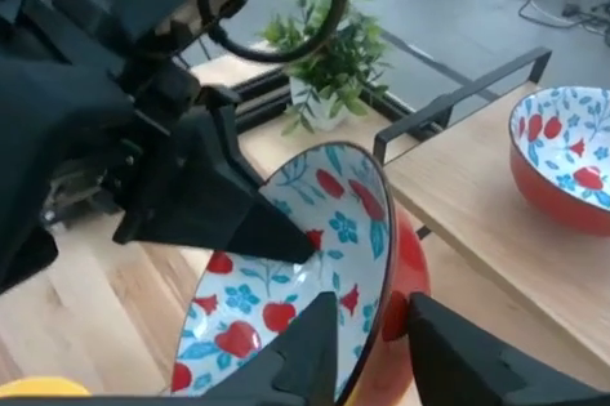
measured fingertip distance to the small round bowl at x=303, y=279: 85 mm
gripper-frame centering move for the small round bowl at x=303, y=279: 23 mm to the left; 30 mm down
